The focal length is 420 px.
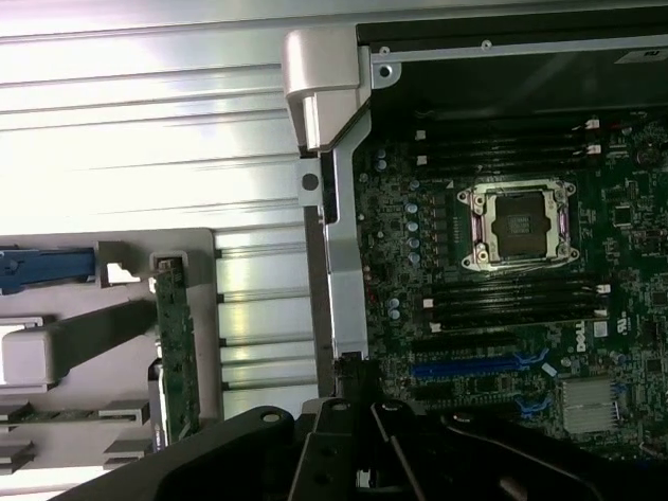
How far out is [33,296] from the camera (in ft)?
1.182

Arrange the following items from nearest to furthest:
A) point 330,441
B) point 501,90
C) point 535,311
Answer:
point 330,441, point 501,90, point 535,311

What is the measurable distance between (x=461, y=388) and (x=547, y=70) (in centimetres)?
25.1

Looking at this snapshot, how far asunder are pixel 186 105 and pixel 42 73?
13.0 cm

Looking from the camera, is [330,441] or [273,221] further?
[273,221]

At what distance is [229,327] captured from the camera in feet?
1.213

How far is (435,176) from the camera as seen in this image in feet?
1.144

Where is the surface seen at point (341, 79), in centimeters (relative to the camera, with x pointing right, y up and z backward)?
(0.4, 8.2, -20.1)

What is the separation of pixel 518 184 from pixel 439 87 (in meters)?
0.137

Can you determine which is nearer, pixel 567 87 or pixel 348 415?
pixel 348 415

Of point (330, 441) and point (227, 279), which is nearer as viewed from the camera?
point (330, 441)

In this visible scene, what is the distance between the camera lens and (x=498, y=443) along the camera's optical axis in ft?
0.302

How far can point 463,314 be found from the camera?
35.1cm

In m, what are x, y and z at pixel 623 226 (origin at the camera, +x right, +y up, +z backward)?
(0.248, 0.021, -0.355)

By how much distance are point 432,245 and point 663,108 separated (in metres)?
0.229

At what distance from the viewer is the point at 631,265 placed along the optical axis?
1.169 feet

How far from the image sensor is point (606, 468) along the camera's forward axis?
7.9 cm

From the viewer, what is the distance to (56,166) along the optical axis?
36.5 cm

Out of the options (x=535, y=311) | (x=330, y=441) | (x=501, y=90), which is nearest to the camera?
(x=330, y=441)

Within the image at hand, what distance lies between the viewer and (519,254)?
351 mm

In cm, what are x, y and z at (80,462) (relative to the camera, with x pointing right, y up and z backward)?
(-22.4, -18.8, -36.3)

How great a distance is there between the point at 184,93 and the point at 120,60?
0.063 m

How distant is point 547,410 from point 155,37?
47.1 centimetres
